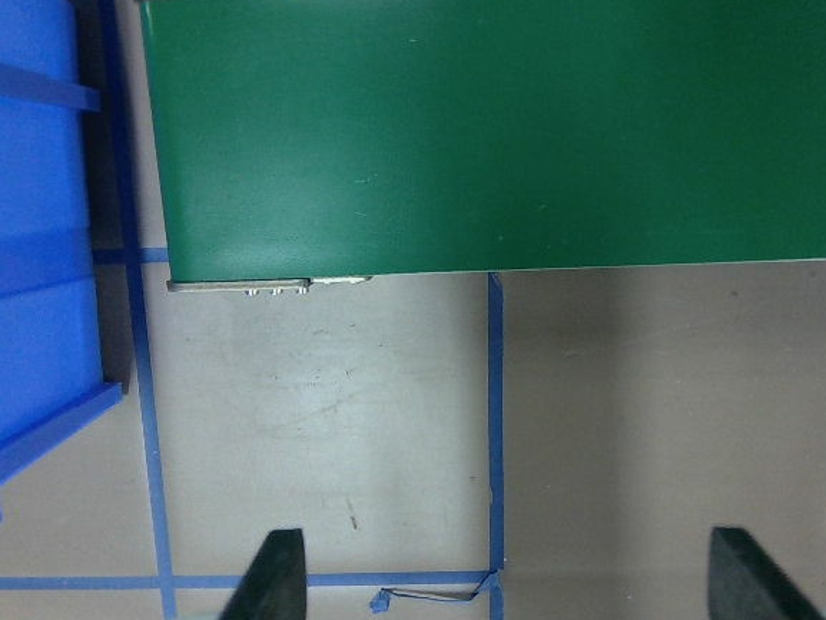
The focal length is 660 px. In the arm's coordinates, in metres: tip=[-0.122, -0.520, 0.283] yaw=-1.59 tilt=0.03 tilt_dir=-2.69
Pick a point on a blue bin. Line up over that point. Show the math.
Blue bin: at (55, 393)
Where the gripper would land: (478, 329)
Gap right in the image ≈ -0.253 m
Gap up in the image ≈ -0.022 m
Image right, in the arm's axes = (cos(yaw), sin(yaw)) = (cos(-1.59), sin(-1.59)) = (-0.019, -1.000)
Image up, in the arm's axes = (-sin(yaw), cos(yaw)) = (1.000, -0.019)
Move = gap right * image right + gap up * image up = -0.253 * (-0.019, -1.000) + (-0.022) * (1.000, -0.019) = (-0.017, 0.253) m
Goal = tip + move = (-0.122, -0.520) + (-0.017, 0.253) = (-0.139, -0.267) m
Distance to move = sqrt((-0.017)^2 + 0.253^2) = 0.254 m
Lined up before moving (within 0.02 m)? 0.254 >= 0.02, so no
